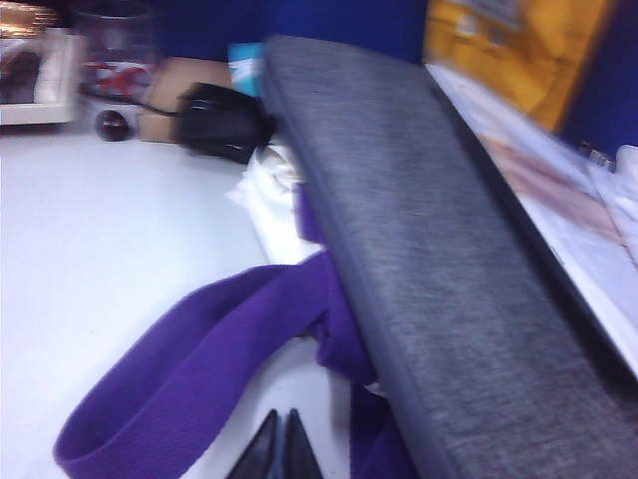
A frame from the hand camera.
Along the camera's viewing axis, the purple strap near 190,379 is 193 millimeters out.
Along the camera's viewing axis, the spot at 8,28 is 424 millimeters out.
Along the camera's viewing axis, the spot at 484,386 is 180 millimeters out.
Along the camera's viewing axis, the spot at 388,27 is 559 millimeters out.
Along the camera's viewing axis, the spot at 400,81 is 366 millimeters out.
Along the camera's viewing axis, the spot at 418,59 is 588 millimeters out.
